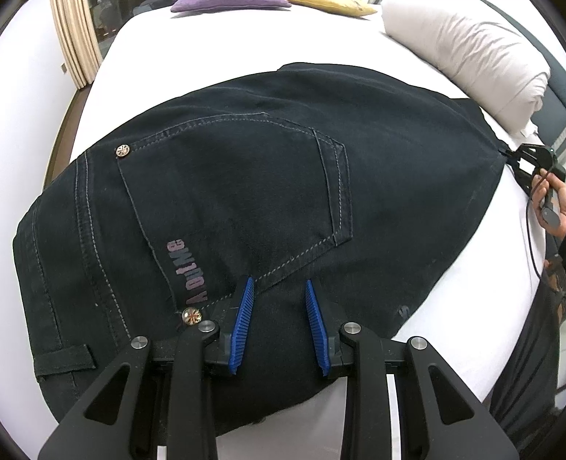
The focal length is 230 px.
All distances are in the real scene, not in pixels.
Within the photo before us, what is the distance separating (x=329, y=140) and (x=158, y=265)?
143 mm

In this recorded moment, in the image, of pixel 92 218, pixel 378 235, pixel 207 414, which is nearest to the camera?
pixel 207 414

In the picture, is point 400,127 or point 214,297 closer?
point 214,297

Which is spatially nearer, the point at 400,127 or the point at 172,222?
the point at 172,222

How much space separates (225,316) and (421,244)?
0.138m

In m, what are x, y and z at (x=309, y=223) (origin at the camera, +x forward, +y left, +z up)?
(0.133, -0.015, 0.004)

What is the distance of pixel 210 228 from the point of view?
119 mm

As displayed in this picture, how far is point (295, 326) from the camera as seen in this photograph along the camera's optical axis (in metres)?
0.110

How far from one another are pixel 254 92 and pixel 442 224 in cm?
19.2

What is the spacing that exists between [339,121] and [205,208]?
132 mm

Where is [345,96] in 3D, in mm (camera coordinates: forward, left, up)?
(181, -59, 126)

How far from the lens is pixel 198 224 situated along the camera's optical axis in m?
0.118

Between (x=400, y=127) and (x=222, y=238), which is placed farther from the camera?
(x=400, y=127)

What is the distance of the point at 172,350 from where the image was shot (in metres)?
0.067

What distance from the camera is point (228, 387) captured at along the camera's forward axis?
8.8cm

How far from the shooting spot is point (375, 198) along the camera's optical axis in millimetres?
146

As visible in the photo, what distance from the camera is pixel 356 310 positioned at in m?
0.119

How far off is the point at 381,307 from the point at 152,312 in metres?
0.129

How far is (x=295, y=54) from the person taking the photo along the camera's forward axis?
0.261 metres

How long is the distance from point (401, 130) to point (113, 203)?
0.240 meters

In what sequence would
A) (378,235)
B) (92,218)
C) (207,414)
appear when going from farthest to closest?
(378,235) → (92,218) → (207,414)

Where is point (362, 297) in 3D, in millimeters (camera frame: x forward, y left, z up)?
(122, -46, -40)

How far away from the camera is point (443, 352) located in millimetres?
108
